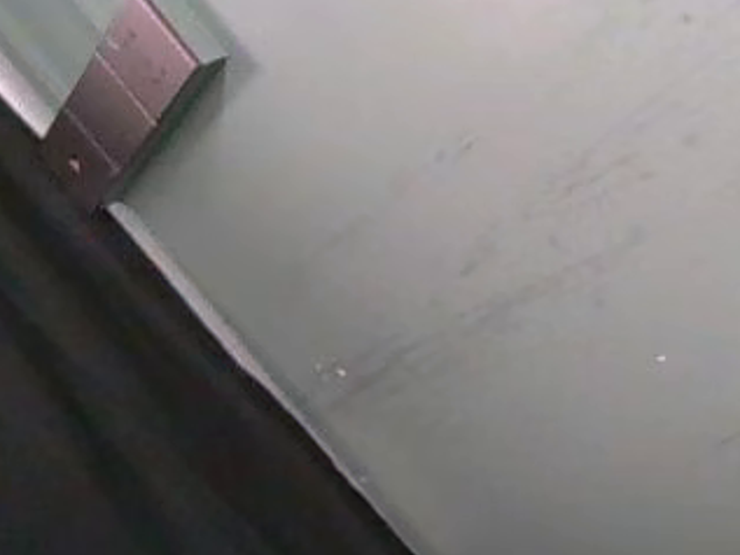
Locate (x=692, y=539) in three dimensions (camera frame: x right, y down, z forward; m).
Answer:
(0.294, 0.240, 0.805)

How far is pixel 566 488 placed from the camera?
85.8 centimetres

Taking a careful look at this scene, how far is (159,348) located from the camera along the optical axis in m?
0.984

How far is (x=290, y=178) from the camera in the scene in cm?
87.4

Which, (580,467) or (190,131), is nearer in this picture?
(580,467)

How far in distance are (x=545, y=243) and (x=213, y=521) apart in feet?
1.576

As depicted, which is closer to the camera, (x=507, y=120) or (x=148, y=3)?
(x=507, y=120)

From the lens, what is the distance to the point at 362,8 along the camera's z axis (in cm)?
74.8

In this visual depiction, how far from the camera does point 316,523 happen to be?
98.1cm

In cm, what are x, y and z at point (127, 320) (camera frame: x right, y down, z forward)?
(-25.0, 4.6, 98.3)

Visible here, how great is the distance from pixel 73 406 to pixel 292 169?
0.343 meters

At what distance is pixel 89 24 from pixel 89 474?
44.5 cm

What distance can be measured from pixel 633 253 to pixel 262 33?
0.369m

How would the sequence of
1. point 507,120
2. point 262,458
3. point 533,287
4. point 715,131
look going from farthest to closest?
point 262,458 > point 533,287 > point 507,120 > point 715,131

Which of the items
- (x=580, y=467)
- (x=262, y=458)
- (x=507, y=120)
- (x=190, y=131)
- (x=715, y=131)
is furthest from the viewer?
(x=262, y=458)

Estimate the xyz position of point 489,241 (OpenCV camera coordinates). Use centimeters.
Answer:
(10.2, -3.0, 78.1)

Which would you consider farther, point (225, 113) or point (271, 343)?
point (271, 343)

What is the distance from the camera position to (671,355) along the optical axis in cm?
73.3

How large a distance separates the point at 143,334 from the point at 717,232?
0.594m

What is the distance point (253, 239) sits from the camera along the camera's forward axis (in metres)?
0.936

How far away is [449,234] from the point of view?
802mm

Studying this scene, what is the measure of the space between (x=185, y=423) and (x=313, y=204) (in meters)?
0.287

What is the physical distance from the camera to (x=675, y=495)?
792 millimetres
